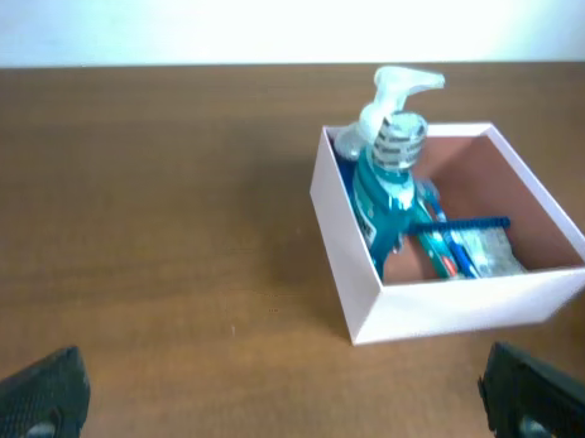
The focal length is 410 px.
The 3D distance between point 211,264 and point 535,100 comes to 60.0cm.
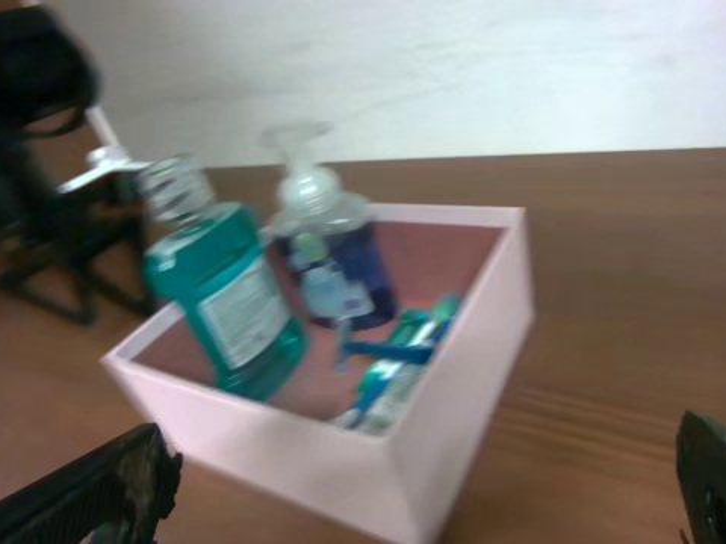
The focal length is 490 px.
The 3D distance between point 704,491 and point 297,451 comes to 18.7cm.
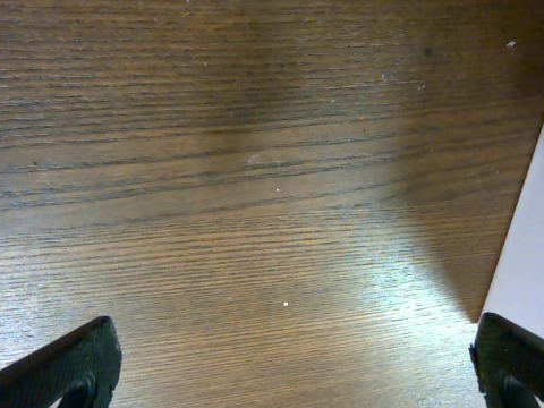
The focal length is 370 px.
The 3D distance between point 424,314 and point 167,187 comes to 13.3cm.
